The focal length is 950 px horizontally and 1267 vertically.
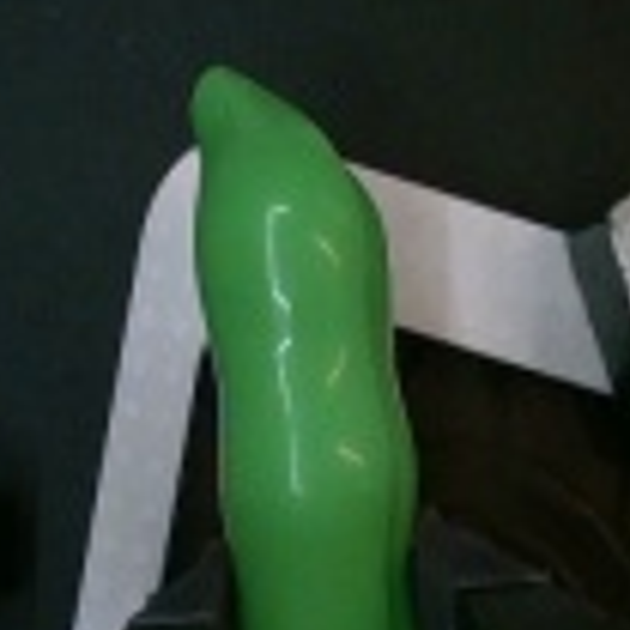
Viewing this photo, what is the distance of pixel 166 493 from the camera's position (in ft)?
0.559

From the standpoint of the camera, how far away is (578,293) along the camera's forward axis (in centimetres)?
17.1

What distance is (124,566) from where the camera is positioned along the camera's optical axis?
17.0cm

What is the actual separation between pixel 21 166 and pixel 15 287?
1.7 centimetres

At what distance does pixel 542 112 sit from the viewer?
18.4cm

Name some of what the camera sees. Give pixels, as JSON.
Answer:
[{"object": "bright green pea pod", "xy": [305, 402]}]

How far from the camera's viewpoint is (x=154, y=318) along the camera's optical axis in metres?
0.171

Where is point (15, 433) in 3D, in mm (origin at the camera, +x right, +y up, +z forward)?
(-57, -17, 181)

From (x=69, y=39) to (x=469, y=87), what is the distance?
0.250 feet

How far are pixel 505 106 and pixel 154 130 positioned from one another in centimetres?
6.7

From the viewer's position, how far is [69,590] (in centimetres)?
17.9

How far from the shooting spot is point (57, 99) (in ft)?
0.601

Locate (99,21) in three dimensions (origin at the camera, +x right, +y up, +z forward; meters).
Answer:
(-0.041, 0.042, 0.184)

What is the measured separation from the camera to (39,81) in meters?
0.183
